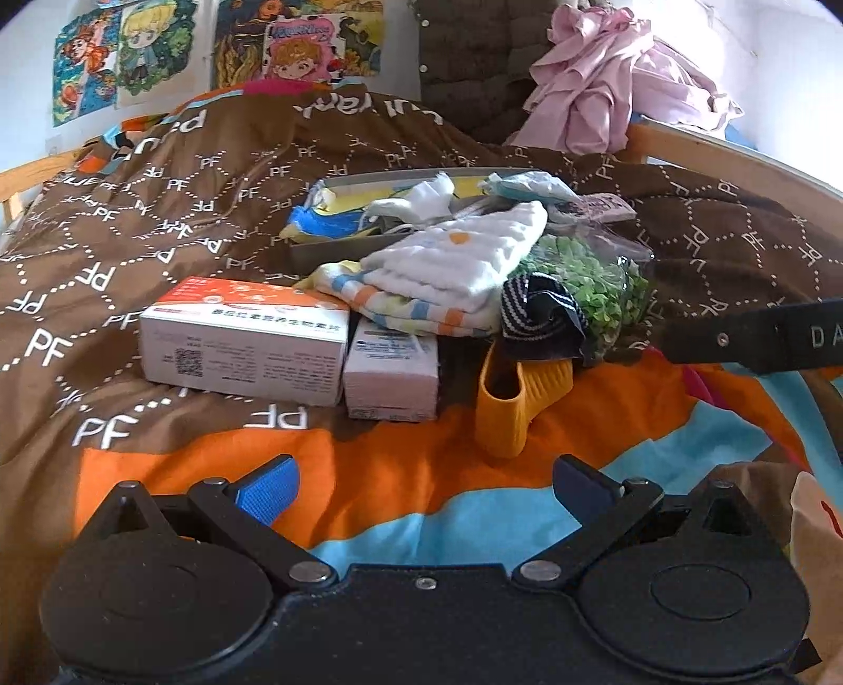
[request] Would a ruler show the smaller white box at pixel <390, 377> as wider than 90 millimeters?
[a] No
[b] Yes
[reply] [a]
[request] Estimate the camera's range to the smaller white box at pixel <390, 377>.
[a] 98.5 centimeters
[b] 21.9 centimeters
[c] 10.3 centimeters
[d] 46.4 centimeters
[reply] [b]
